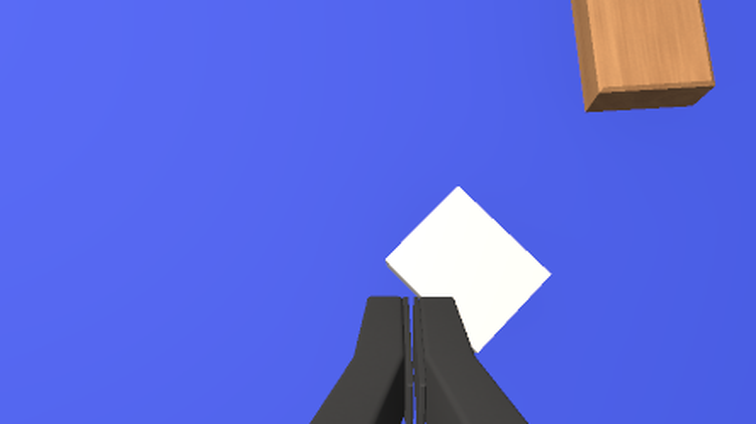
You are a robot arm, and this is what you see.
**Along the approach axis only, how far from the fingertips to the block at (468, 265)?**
6.7 cm

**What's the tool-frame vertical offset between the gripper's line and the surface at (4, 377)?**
down: 6.0 cm

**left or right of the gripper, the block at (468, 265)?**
right

